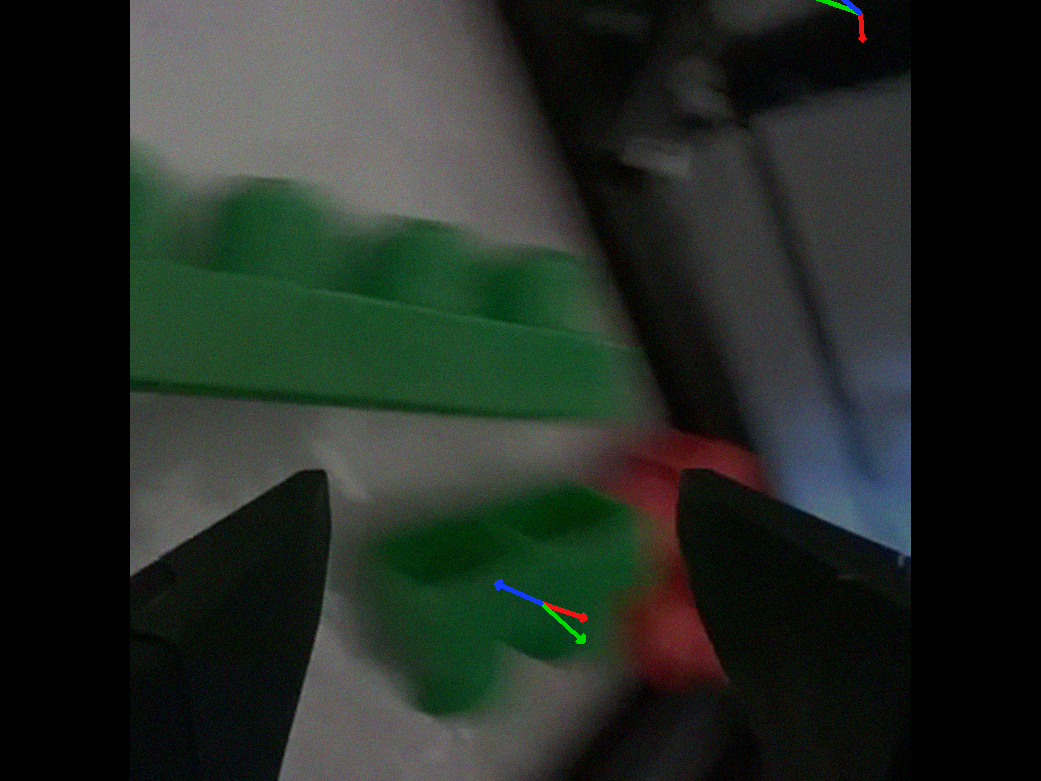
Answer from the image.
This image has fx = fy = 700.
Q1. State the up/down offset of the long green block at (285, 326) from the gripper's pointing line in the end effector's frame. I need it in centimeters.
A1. 2.1 up

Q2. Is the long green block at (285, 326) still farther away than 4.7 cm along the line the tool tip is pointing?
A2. no

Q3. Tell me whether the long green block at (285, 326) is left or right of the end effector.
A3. left

